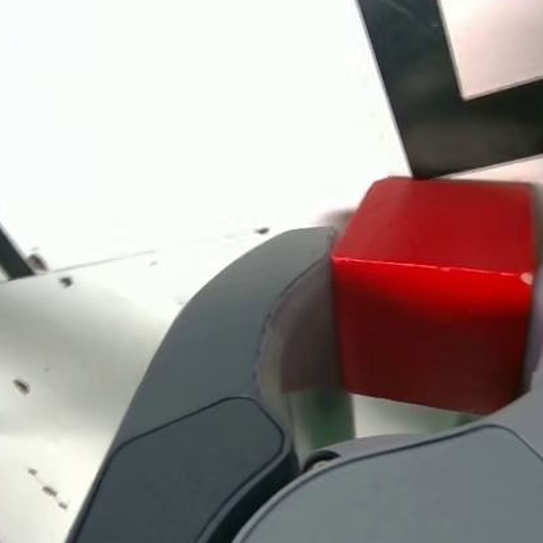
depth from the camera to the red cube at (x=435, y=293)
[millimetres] 107 mm.
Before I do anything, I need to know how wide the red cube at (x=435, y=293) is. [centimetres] 4.2 cm.
